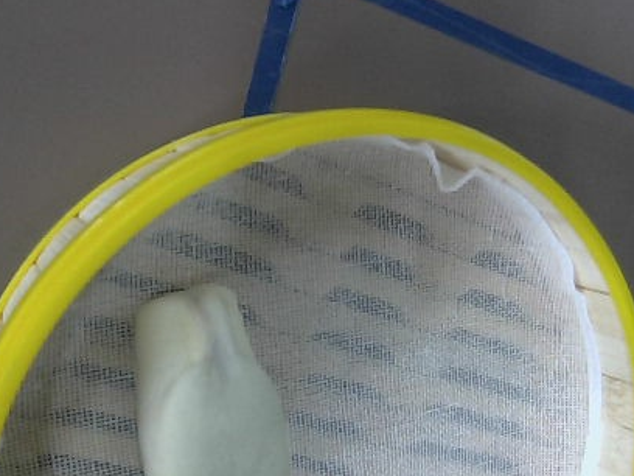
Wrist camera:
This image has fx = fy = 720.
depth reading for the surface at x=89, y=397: 0.210 metres
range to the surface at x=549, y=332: 0.256 metres
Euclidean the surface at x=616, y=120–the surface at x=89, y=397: 0.239 metres
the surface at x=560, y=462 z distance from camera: 0.263 metres
